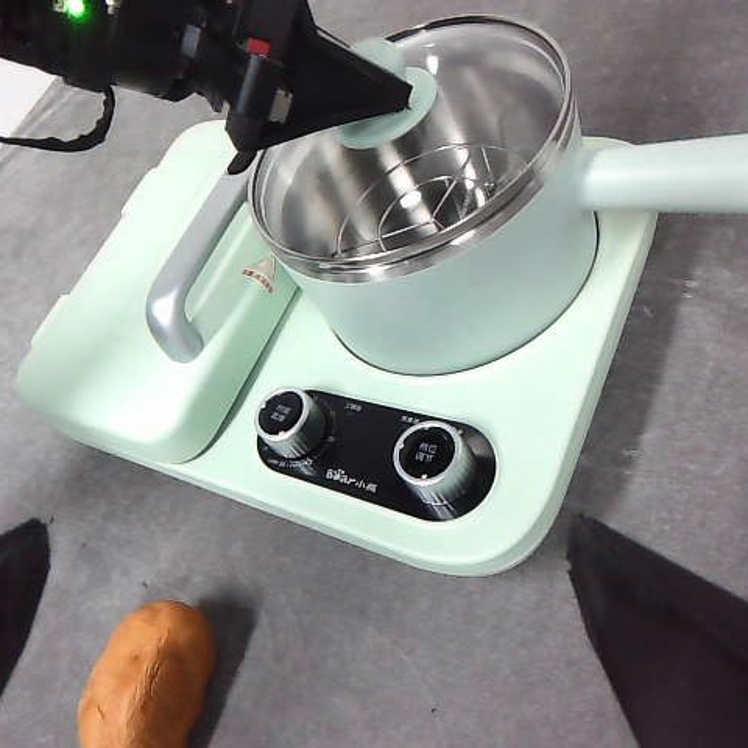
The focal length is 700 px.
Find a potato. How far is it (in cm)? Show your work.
Location: (147, 683)
Opposite edges: (95, 665), (206, 693)
Apparent size = √((206 - 95)² + (693 - 665)²) = 114 px
Physical size ≈ 5.9 cm
Depth = focal length × physical size / apparent size = 700 × 5.9 / 114 = 36.2 cm
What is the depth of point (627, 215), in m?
0.354
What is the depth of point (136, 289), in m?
0.456
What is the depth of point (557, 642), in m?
0.316
